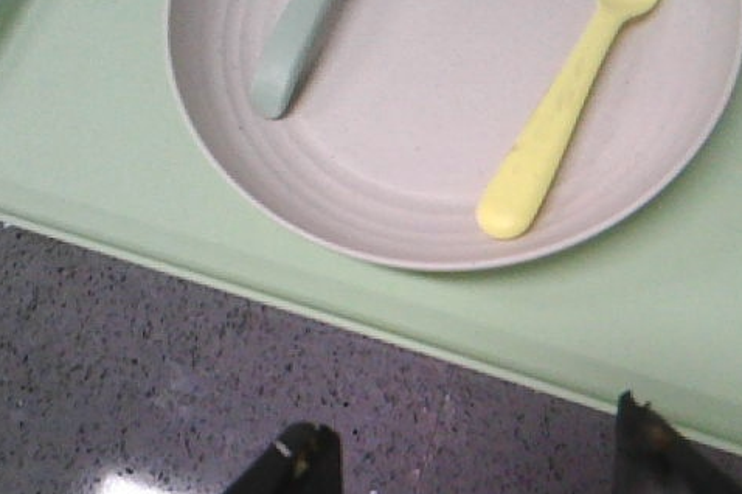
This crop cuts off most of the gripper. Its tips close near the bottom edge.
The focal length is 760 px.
forward distance from the jaw tips along the gripper's axis to the light green tray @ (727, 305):
163 millimetres.
the light green tray lateral side relative to the gripper:
Right.
